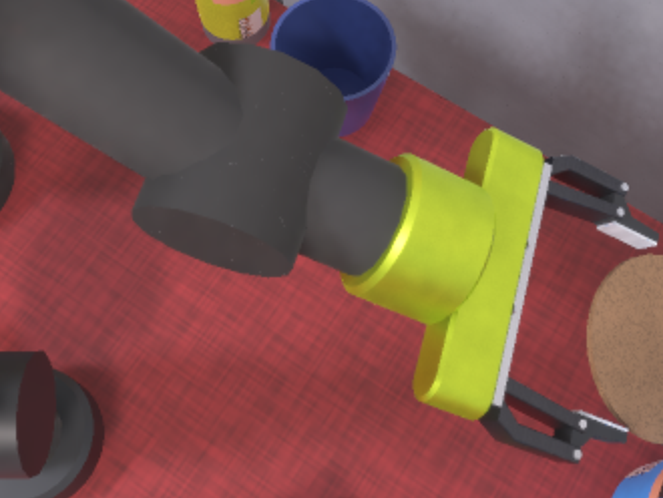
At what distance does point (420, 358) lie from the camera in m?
0.454

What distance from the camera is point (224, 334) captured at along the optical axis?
61.4 cm

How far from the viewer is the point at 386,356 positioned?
1.995 feet

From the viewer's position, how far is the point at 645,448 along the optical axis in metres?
0.588

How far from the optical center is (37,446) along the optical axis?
48.5 centimetres

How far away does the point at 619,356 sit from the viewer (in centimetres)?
49.3

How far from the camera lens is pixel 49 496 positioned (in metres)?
0.554

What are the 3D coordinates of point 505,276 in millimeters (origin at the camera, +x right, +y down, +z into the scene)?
(85, 13, 457)

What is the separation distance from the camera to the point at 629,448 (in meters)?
0.588

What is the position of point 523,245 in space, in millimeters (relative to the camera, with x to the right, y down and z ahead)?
(96, -2, 464)
